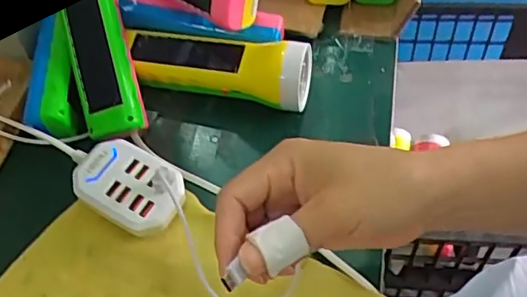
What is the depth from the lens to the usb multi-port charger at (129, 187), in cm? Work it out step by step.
Opposite edges: (83, 159), (173, 218)
Physical size across the line of sight ≈ 7.6 cm
Size in pixels = sqrt((173 - 83)^2 + (218 - 159)^2) = 108 px
Focal length ≈ 560 px
Distance = focal length * physical size / size in pixels = 560 * 7.6 / 108 = 39.4 cm
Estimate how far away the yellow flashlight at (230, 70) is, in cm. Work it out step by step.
Opposite edges: (133, 64), (311, 77)
Physical size across the line of sight ≈ 14.5 cm
Size in pixels = sqrt((311 - 133)^2 + (77 - 64)^2) = 178 px
Distance = focal length * physical size / size in pixels = 560 * 14.5 / 178 = 45.6 cm
